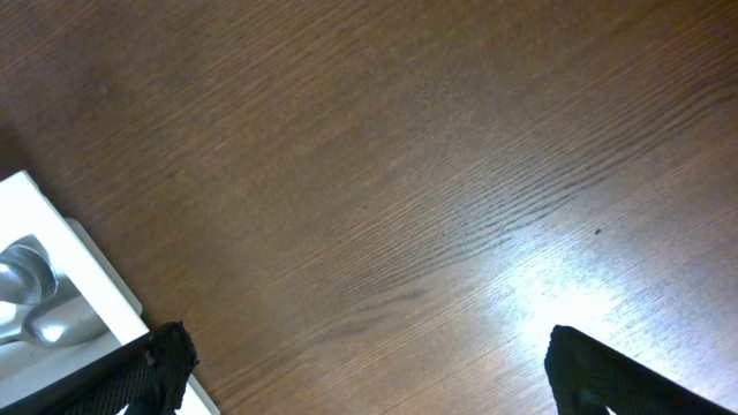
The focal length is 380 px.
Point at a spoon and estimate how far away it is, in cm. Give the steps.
Pixel: (62, 323)
Edges: (38, 305), (59, 347)
Apparent size = sqrt((59 - 38)^2 + (347 - 305)^2) = 47 px
Real size: about 3.2 cm
Distance = focal length * real size / apparent size = 380 * 3.2 / 47 = 25.9 cm
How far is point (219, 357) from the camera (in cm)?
28.2
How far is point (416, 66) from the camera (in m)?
0.25
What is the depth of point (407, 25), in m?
0.24
